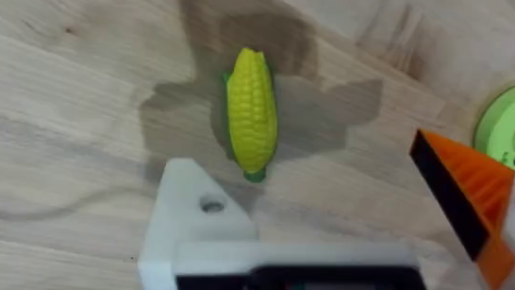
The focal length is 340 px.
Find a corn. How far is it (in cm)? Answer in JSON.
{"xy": [251, 96], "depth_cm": 21.9}
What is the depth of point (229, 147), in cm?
25.9
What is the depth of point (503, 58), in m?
0.305
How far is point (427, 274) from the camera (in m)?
0.401
